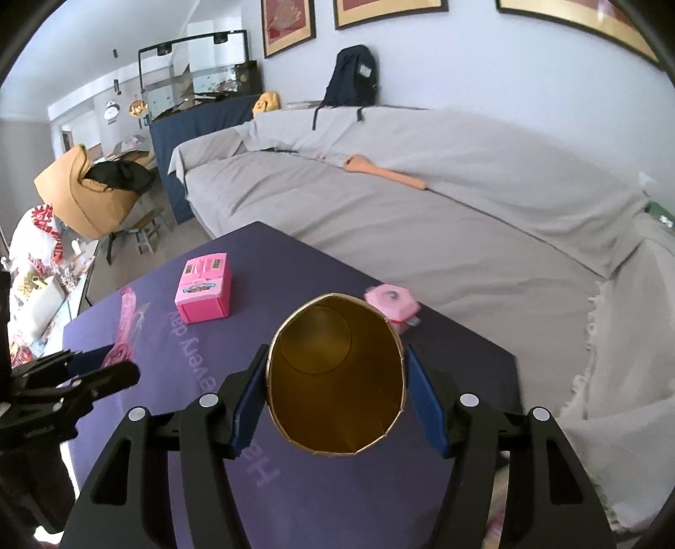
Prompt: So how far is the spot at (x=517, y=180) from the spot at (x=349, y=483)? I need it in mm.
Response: 818 mm

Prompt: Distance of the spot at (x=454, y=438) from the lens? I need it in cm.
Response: 6.2 cm

